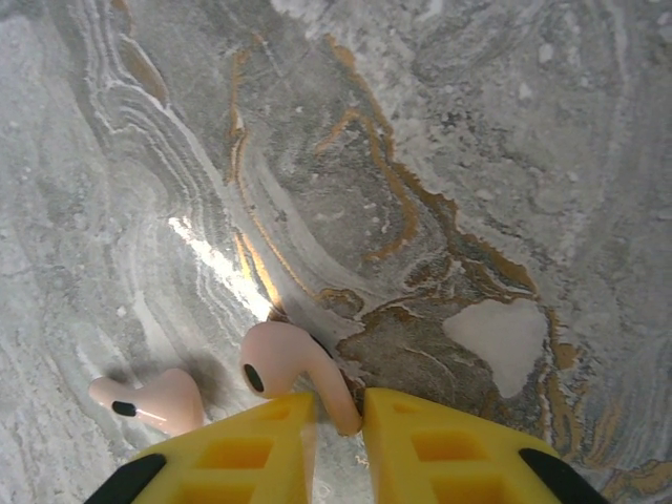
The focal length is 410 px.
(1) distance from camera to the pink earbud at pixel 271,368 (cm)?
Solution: 9
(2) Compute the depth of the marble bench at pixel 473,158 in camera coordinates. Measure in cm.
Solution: 8
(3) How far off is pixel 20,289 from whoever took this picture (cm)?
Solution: 11
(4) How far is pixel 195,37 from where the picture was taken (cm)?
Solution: 8
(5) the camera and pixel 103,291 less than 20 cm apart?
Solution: yes
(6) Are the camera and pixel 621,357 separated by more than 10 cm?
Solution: no
